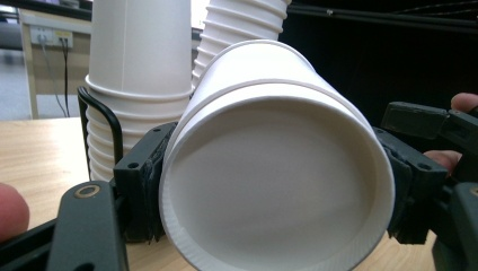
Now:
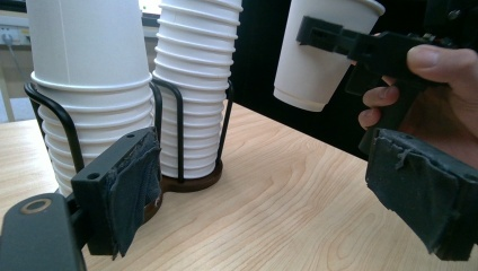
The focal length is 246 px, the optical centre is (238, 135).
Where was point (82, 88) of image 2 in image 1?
[133, 96]
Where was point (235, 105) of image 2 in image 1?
hidden
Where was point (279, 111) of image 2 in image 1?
hidden
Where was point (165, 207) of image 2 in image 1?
hidden
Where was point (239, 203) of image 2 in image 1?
hidden
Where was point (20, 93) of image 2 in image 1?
[47, 90]
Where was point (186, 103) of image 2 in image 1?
hidden
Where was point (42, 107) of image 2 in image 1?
[90, 110]
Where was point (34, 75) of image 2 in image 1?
[88, 79]
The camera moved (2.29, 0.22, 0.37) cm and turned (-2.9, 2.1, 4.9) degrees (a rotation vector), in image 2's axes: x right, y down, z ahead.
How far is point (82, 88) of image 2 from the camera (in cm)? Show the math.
In image 1: (133, 96)
Lens distortion: small
Without the rotation = (133, 96) rotated by (2.9, -2.1, -4.9) degrees = (118, 92)
Shift in x = 118 - 82 = 36 px
Pixels from centre = 118 - 238 = -120 px
Depth = (focal length × move right - pixels from centre × move ahead) / shift = (246 × 2.29 - (-120) × 0.37) / 36 = (563.34 - (-44.4)) / 36 = 607.74 / 36 = 16.9 cm
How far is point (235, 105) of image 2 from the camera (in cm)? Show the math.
In image 1: hidden, so can't triangulate
Estimated depth ≈ 62.9 cm
